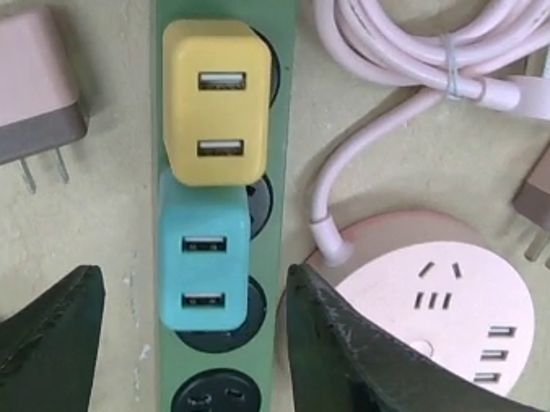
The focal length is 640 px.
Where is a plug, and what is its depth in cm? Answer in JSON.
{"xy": [215, 59], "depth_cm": 15.9}
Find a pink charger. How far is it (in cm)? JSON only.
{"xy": [2, 75], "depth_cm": 20.0}
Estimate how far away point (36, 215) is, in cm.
24.6
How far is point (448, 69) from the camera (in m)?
0.232
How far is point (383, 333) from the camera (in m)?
0.103
